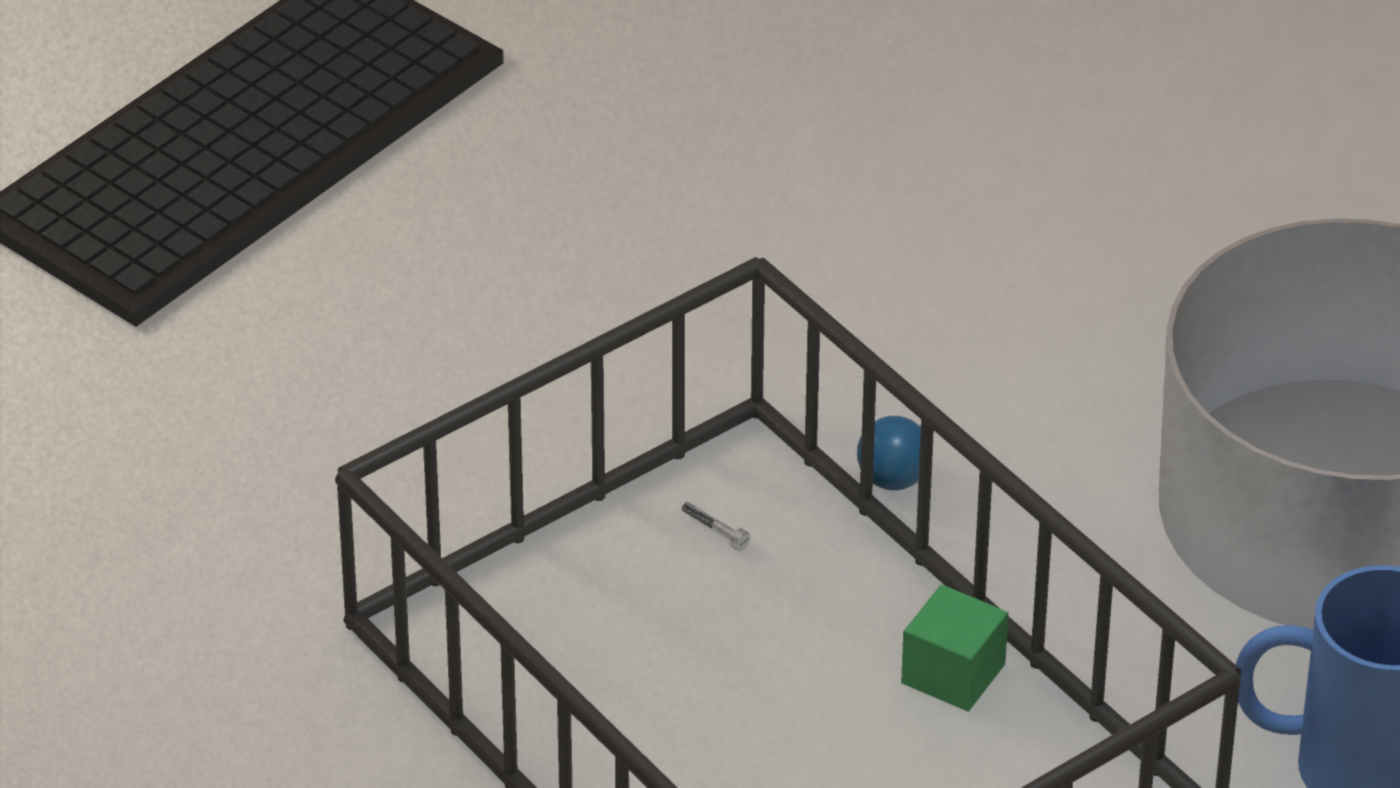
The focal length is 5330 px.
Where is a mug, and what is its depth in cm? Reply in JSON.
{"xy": [1341, 683], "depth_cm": 261.1}
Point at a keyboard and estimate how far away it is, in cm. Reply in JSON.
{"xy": [235, 145], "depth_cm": 301.5}
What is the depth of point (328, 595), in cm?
277.7
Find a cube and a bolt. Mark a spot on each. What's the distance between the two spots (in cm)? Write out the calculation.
Cube: at (954, 647), depth ≈ 269.6 cm
Bolt: at (721, 528), depth ≈ 280.3 cm
Offset across the image ≈ 13.1 cm
Depth offset = 280.3 - 269.6 = 10.7 cm
Distance = √(offset across the image² + depth offset²) = √(13.1² + 10.7²) = 16.9 cm
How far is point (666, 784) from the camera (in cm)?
252.7
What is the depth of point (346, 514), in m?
2.702
